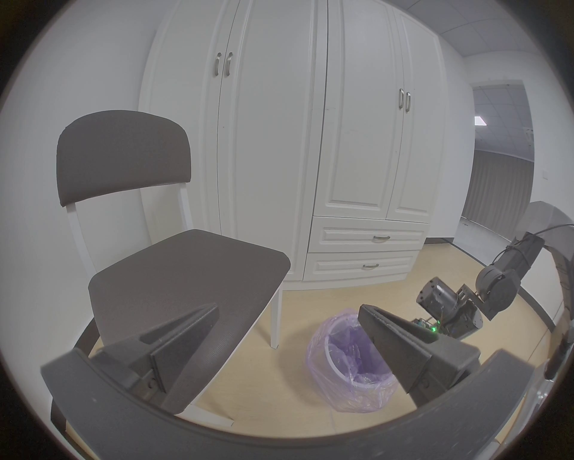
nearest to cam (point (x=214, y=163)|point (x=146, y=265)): Point (x=146, y=265).
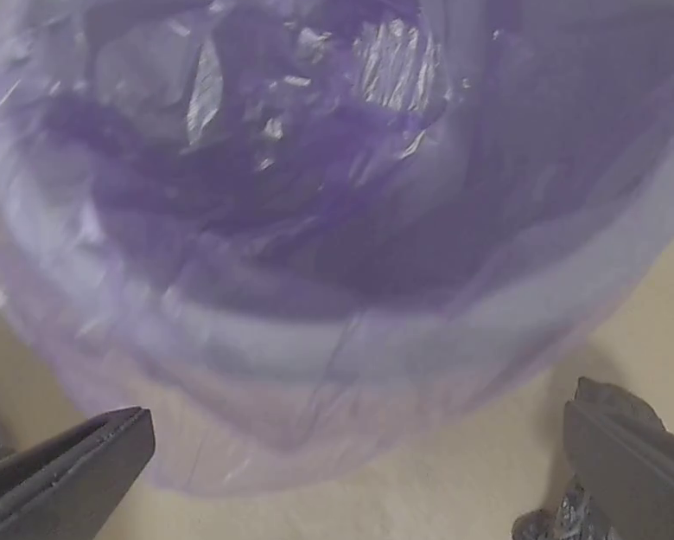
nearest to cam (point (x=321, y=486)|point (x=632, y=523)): Point (x=632, y=523).
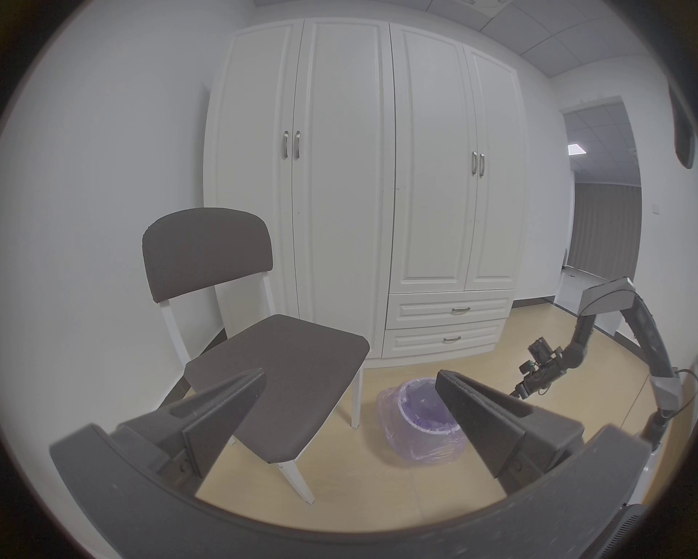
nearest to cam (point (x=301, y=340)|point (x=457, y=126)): Point (x=301, y=340).
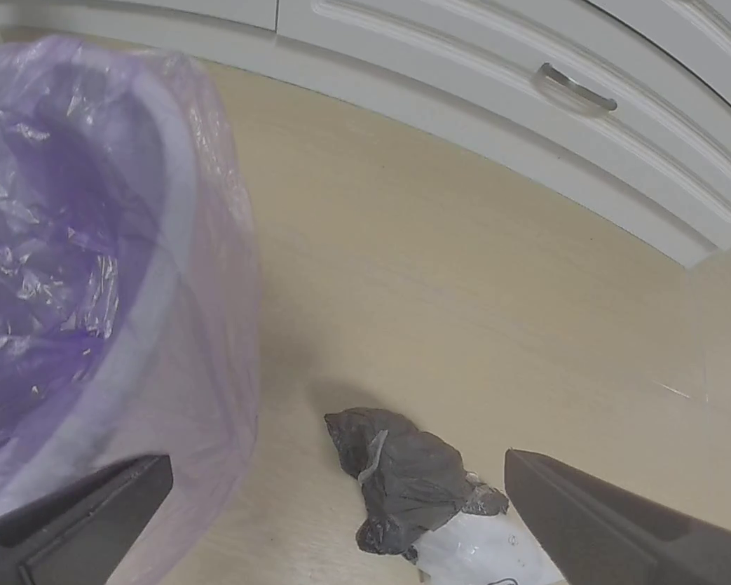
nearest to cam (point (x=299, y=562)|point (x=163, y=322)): Point (x=163, y=322).
